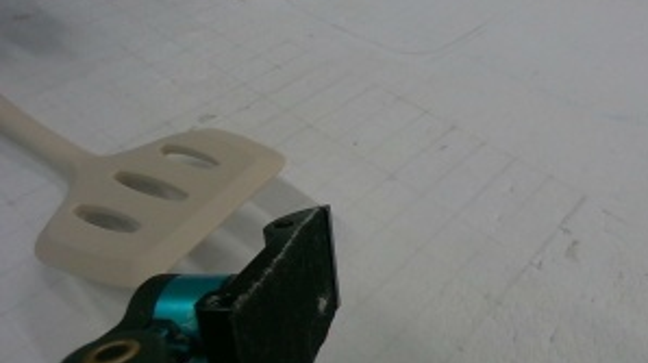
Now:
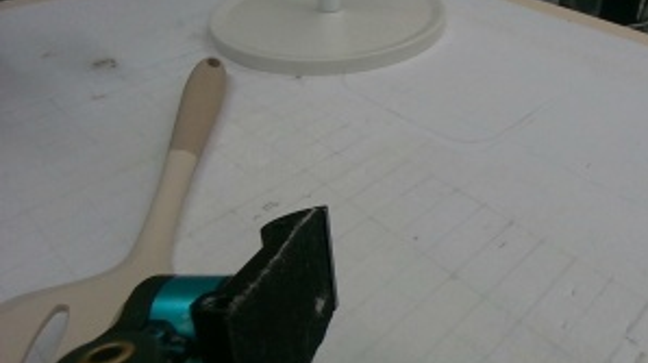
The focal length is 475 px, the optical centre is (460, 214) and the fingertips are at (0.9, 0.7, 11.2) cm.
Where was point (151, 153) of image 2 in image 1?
[80, 70]
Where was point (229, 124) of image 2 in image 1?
[165, 42]
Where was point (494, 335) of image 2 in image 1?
[430, 228]
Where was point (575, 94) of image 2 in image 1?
[528, 7]
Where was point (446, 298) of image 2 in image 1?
[383, 197]
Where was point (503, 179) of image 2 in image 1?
[448, 87]
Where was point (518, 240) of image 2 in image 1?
[459, 143]
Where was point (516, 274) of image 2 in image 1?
[455, 174]
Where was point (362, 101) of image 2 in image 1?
[305, 16]
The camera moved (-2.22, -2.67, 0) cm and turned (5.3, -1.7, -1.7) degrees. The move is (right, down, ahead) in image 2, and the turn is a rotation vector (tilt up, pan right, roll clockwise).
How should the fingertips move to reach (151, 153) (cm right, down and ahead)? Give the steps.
In image 1: (80, 70)
Lens distortion: small
Without the rotation = (80, 70) rotated by (-5.3, 1.7, 1.7) degrees = (115, 109)
Parallax in y = 109 - 153 = -44 px
Pixels from centre = 109 - 214 = -105 px
Depth = (focal length * move down - pixels from centre * move ahead) / parallax = (475 * (-2.67) - (-105) * 0) / (-44) = (-1268.25 - 0) / (-44) = -1268.25 / (-44) = 28.8 cm
Right of the camera ≈ -18.9 cm
Down from the camera ≈ -3.8 cm
Offset = (right, down, depth) - fingertips = (-18.9, -3.8, 28.8) - (0.9, 0.7, 11.2) = (-19.8, -4.5, 17.6) cm
Is that point where the fingertips would close? no
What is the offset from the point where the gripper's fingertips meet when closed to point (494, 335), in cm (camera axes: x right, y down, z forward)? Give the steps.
In image 1: (430, 228)
Lens distortion: small
Without the rotation = (430, 228) rotated by (-5.3, 1.7, 1.7) degrees = (443, 271)
Parallax in y = 271 - 335 = -64 px
Pixels from centre = 271 - 214 = 57 px
Depth = (focal length * move down - pixels from centre * move ahead) / parallax = (475 * (-2.67) - 57 * 0) / (-64) = (-1268.25 - 0) / (-64) = -1268.25 / (-64) = 19.8 cm
Right of the camera = (x - centre x) * depth / focal length = (494 - 460) * 19.8 / 475 = 1.4 cm
Down from the camera = (y - centre y) * depth / focal length = (335 - 214) * 19.8 / 475 = 5.0 cm
Offset = (right, down, depth) - fingertips = (1.4, 5.0, 19.8) - (0.9, 0.7, 11.2) = (0.5, 4.3, 8.6) cm
Is that point where the fingertips would close? no
